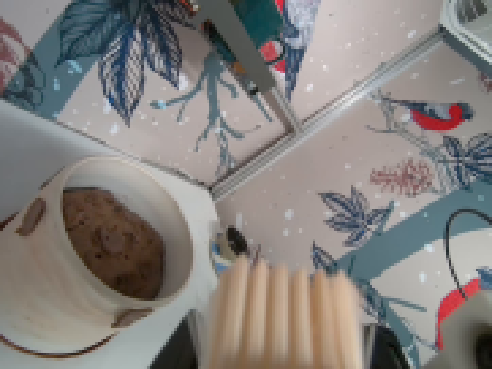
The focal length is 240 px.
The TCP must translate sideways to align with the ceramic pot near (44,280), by 209 mm left.
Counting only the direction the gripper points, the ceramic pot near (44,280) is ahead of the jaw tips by 106 mm.
